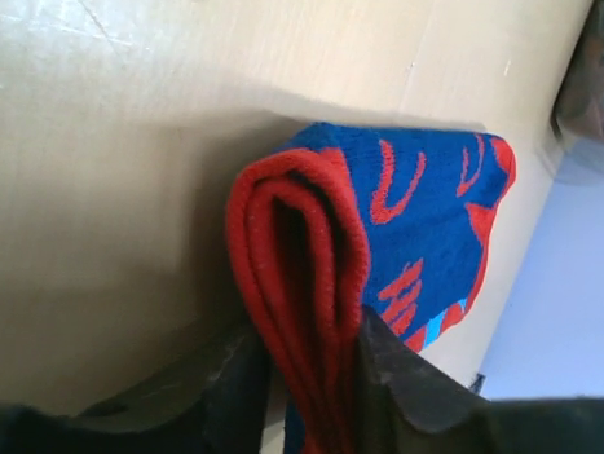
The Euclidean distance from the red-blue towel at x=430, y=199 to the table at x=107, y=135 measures 15.3 centimeters.
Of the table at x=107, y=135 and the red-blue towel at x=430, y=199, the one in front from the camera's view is the table.
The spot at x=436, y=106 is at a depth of 23.2 centimeters.
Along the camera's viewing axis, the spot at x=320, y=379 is 13.0 centimeters out.
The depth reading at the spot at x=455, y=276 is 29.5 centimeters.
